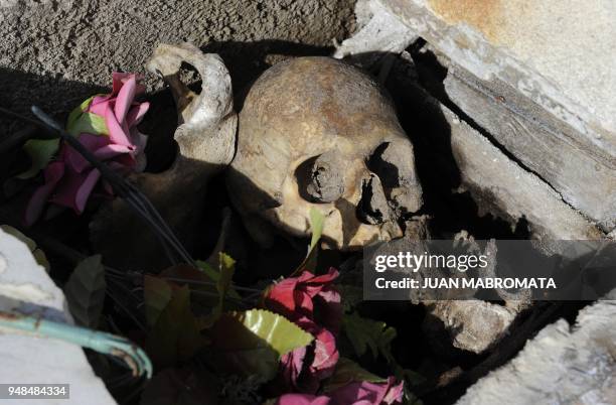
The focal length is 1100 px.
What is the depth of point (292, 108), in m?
0.861
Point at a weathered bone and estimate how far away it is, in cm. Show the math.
Position in the image: (187, 166)
Edges: (131, 265), (219, 57)
Apparent span = √((219 − 131)² + (265 − 57)²) = 226 px
True span ≈ 17.9 cm
Depth = focal length × true span / apparent span = 1100 × 17.9 / 226 = 87.1 cm
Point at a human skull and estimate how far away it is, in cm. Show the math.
Position in the image: (322, 156)
Edges: (254, 84), (401, 235)
Apparent span = √((401 − 254)² + (235 − 84)²) = 211 px
True span ≈ 16.7 cm
Depth = focal length × true span / apparent span = 1100 × 16.7 / 211 = 87.1 cm
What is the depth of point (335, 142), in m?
0.850
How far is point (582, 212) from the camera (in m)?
0.929
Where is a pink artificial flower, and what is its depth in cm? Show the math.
Position in the image: (105, 147)
Edges: (30, 224), (143, 89)
Apparent span = √((143 − 30)² + (224 − 89)²) = 176 px
True span ≈ 13.3 cm
Depth = focal length × true span / apparent span = 1100 × 13.3 / 176 = 83.1 cm
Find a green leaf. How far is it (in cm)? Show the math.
Position in the image: (255, 342)
Edges: (212, 347), (311, 335)
Apparent span = √((311 − 212)² + (347 − 335)²) = 100 px
True span ≈ 6.3 cm
Depth = focal length × true span / apparent span = 1100 × 6.3 / 100 = 69.3 cm
